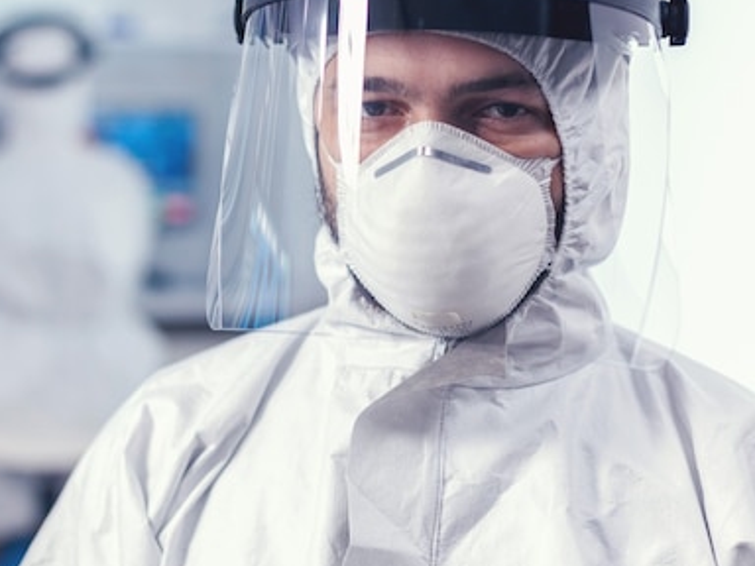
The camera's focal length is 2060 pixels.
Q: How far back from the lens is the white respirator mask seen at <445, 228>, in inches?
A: 48 in
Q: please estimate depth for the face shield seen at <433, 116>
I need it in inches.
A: 48 in
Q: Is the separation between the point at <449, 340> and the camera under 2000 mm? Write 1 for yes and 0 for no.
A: 1
